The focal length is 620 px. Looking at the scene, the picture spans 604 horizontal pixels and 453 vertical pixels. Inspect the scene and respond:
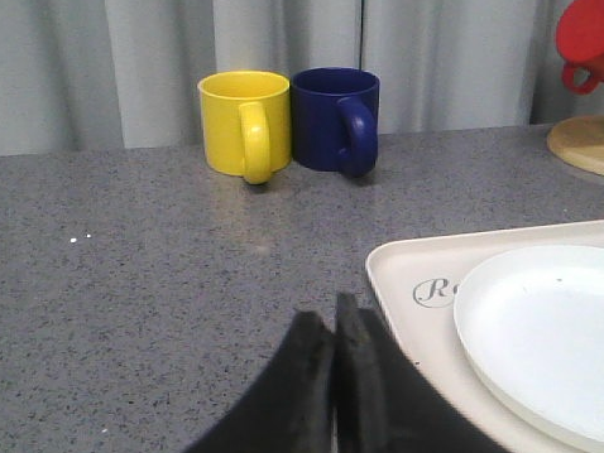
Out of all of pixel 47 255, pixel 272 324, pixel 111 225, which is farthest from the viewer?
pixel 111 225

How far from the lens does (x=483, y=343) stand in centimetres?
38.5

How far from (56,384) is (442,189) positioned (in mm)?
363

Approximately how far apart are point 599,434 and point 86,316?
0.32 m

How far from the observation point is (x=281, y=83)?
0.62 m

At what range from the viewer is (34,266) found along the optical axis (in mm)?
478

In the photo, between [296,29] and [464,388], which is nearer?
[464,388]

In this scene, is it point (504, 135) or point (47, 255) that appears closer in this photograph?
point (47, 255)

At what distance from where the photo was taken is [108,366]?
0.38 meters

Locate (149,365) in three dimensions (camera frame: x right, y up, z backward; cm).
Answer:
(-9.2, -8.4, -38.3)

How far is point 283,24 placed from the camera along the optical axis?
646 millimetres

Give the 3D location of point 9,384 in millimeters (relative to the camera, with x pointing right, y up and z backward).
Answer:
(-169, -91, -373)

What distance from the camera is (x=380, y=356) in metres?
0.10

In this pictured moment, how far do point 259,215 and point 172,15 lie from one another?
23.5 centimetres

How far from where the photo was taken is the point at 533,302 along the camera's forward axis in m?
0.42

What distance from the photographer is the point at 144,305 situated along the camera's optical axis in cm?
43.3

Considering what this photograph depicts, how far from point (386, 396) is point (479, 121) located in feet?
2.17

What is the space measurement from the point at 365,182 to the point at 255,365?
0.859 ft

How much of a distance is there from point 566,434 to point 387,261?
0.18 metres

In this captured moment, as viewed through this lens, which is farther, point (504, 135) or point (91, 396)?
point (504, 135)

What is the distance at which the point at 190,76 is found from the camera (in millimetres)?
663

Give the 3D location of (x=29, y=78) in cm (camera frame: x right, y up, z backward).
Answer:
(-26.9, 14.7, -62.9)

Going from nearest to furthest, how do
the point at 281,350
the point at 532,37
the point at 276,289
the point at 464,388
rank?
1. the point at 281,350
2. the point at 464,388
3. the point at 276,289
4. the point at 532,37
